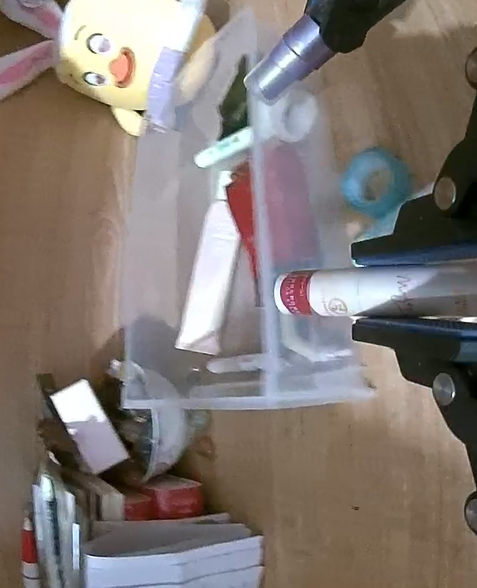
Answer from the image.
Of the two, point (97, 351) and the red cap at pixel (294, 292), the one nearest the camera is the red cap at pixel (294, 292).
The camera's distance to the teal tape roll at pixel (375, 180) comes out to 23 cm.
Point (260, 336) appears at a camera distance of 29 cm.
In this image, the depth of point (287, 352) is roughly 18 cm.
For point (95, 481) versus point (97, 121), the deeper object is point (97, 121).
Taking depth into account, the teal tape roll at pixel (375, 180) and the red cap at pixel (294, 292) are 13 cm apart.
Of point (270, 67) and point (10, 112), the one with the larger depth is point (10, 112).
